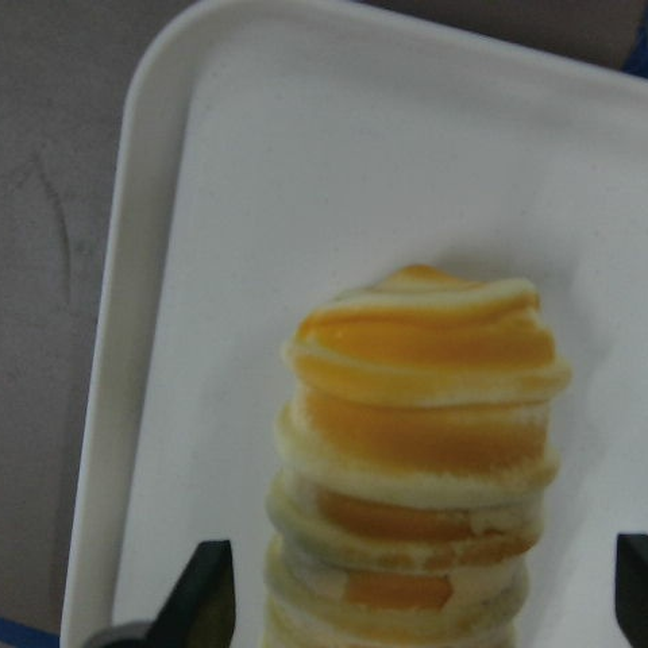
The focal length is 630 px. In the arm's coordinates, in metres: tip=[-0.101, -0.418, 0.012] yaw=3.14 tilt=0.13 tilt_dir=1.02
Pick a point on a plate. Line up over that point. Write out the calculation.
Plate: pixel (315, 147)
Going straight down, the gripper lands at: (420, 550)
Offset right in the picture ≈ -0.025 m
Offset up in the picture ≈ 0.100 m
Picture right, in the arm's axes = (cos(yaw), sin(yaw)) = (cos(3.14), sin(3.14)) = (-1.000, 0.002)
Picture up, in the arm's axes = (-sin(yaw), cos(yaw)) = (-0.002, -1.000)
Move = offset right · picture right + offset up · picture up = -0.025 · (-1.000, 0.002) + 0.100 · (-0.002, -1.000) = (0.025, -0.100) m
New position = tip + move = (-0.101, -0.418) + (0.025, -0.100) = (-0.076, -0.518) m
Length of the move = √(0.025² + (-0.100)²) = 0.103 m
Lined up already (within 0.02 m)? 0.103 ≥ 0.02, so no
